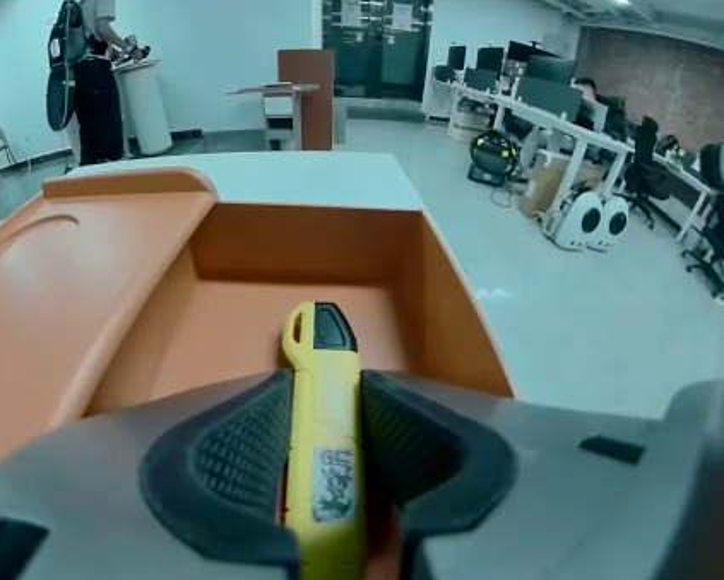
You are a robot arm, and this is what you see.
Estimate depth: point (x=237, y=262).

approx. 14.6 cm

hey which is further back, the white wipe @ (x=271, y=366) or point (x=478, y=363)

white wipe not visible

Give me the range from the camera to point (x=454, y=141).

approx. 326.8 cm

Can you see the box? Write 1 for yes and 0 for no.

1

